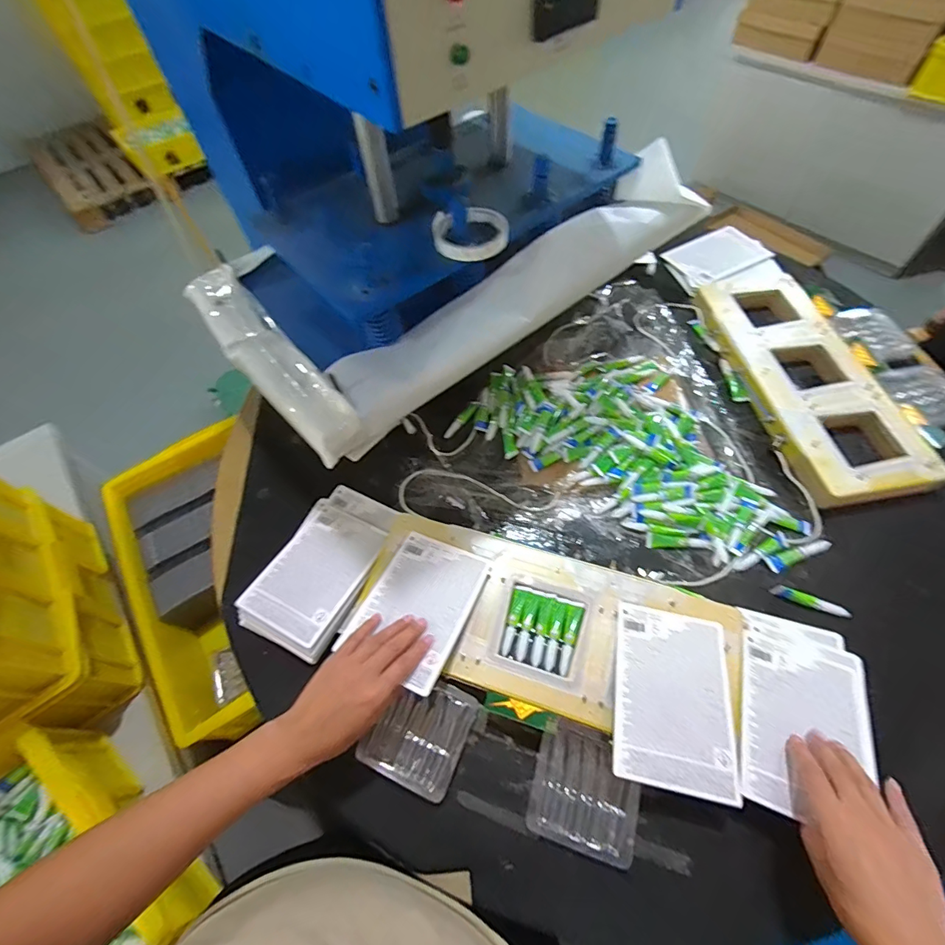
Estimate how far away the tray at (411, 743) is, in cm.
48.9
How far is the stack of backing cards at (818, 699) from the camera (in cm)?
46.0
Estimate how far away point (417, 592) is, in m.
0.508
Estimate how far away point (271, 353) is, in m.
0.568
